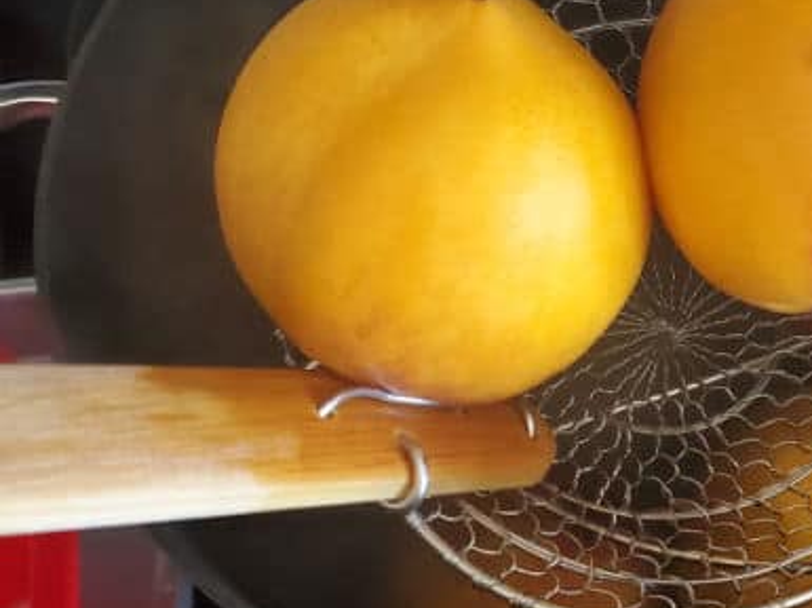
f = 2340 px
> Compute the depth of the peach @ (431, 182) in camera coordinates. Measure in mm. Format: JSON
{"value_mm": 373}
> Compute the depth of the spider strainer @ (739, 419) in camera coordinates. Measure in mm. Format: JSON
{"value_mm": 467}
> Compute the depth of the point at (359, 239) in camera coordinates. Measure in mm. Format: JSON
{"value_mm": 375}
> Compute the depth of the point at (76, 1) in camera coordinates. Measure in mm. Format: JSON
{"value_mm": 551}
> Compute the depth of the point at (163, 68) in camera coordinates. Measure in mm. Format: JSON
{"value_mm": 453}
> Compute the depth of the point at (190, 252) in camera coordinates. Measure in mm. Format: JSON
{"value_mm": 453}
